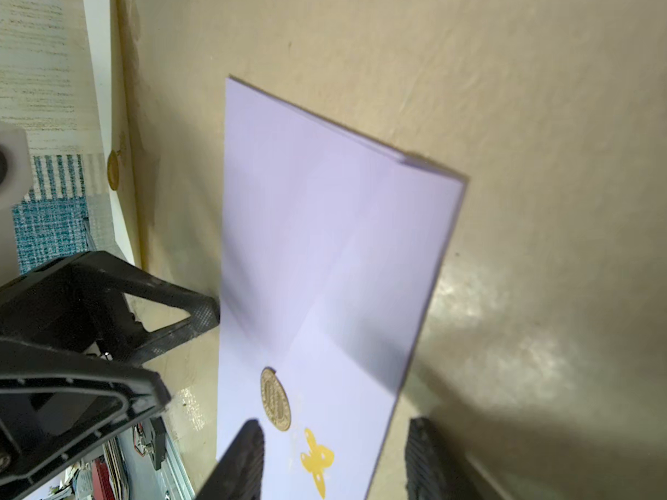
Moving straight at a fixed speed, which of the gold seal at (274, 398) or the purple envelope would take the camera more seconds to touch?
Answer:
the gold seal
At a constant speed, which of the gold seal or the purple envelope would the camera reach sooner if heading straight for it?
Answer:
the purple envelope
